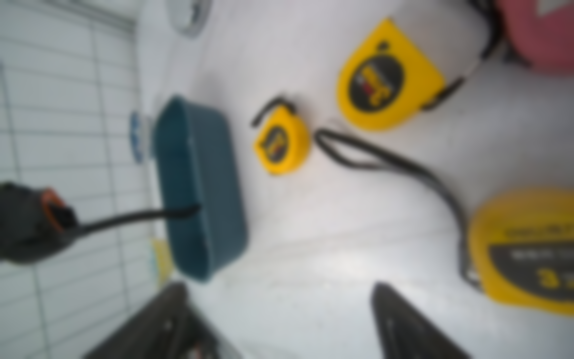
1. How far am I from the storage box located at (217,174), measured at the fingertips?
19 cm
